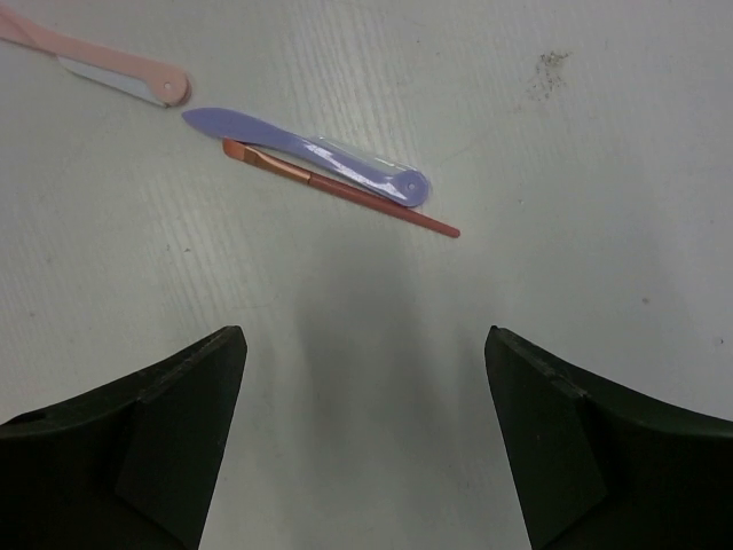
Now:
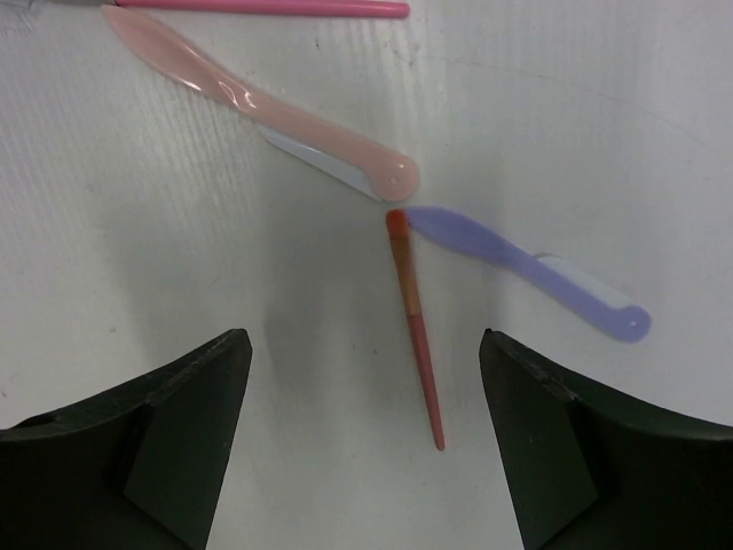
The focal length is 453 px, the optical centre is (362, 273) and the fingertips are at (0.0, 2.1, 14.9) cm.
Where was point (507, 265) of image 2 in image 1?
[277, 146]
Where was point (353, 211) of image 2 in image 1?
[145, 118]
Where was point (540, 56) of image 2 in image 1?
out of view
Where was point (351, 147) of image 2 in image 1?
[132, 65]
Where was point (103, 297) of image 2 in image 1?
out of view
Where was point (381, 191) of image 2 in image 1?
[160, 96]
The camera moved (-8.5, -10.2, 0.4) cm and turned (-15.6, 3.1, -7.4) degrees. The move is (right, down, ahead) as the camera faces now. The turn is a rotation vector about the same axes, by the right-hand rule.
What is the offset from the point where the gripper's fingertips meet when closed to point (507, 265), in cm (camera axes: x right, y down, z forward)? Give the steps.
Match in image 1: (277, 146)
Lens distortion: small
Without the rotation = (277, 146) rotated by (15.6, -3.1, 7.4) degrees = (267, -18)
Disparity in y = -18 - 265 = -283 px
Pixels from centre = -18 - 273 = -291 px
Depth = (focal length * move down - pixels from centre * move ahead) / disparity = (453 * (-10.2) - (-291) * 0.4) / (-283) = (-4620.6 - (-116.4)) / (-283) = -4504.2 / (-283) = 15.9 cm
Right of the camera = (x - centre x) * depth / focal length = (507 - 362) * 15.9 / 453 = 5.1 cm
Down from the camera = (y - centre y) * depth / focal length = (265 - 273) * 15.9 / 453 = -0.3 cm
From the fingertips = (right, down, depth) - fingertips = (5.1, -0.3, 15.9) - (0.0, 2.1, 14.9) = (5.1, -2.4, 1.0) cm
Between the fingers? no
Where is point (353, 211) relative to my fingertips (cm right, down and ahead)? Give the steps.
Match in image 1: (145, 118)
Lens distortion: small
Without the rotation = (145, 118) rotated by (15.6, -3.1, 7.4) degrees = (111, -82)
Disparity in y = -82 - 211 = -293 px
Pixels from centre = -82 - 273 = -355 px
Depth = (focal length * move down - pixels from centre * move ahead) / disparity = (453 * (-10.2) - (-355) * 0.4) / (-293) = (-4620.6 - (-142)) / (-293) = -4478.6 / (-293) = 15.3 cm
Right of the camera = (x - centre x) * depth / focal length = (353 - 362) * 15.3 / 453 = -0.3 cm
Down from the camera = (y - centre y) * depth / focal length = (211 - 273) * 15.3 / 453 = -2.1 cm
From the fingertips = (right, down, depth) - fingertips = (-0.3, -2.1, 15.3) - (0.0, 2.1, 14.9) = (-0.3, -4.2, 0.4) cm
Between the fingers? no
